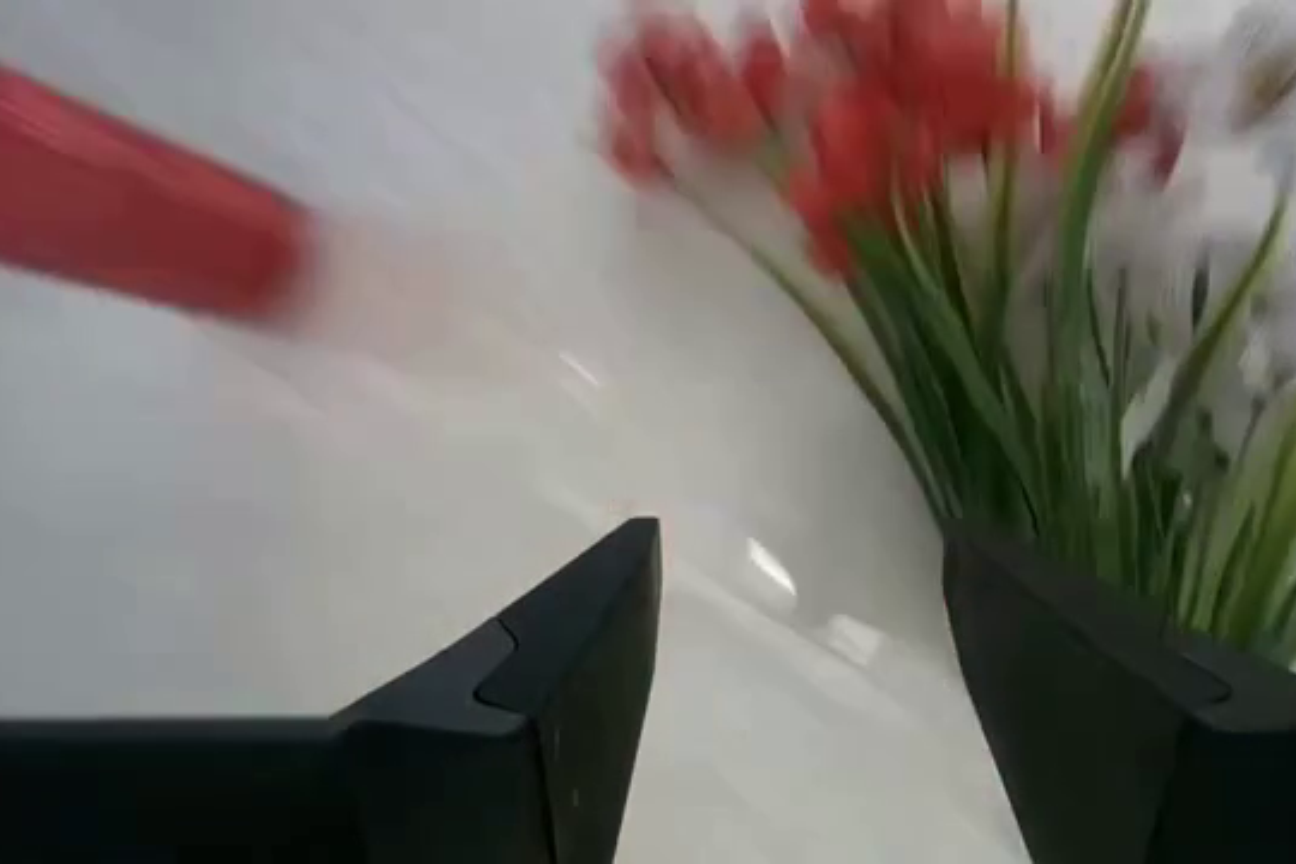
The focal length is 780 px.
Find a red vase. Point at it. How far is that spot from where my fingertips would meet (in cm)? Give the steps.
Where the fingertips would meet: at (823, 556), depth ≈ 10.9 cm
Red vase: at (118, 214), depth ≈ 21.7 cm
Ahead = object depth - fingertip depth = 21.7 - 10.9 = 10.8 cm
Right of the fingertips ≈ -18.7 cm
Down from the fingertips ≈ -7.7 cm
Distance = sqrt(ahead^2 + right^2 + down^2) = sqrt(10.8^2 + (-18.7)^2 + (-7.7)^2) = 22.9 cm
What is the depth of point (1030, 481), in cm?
19.1
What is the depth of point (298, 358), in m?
0.247
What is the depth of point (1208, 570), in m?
0.186
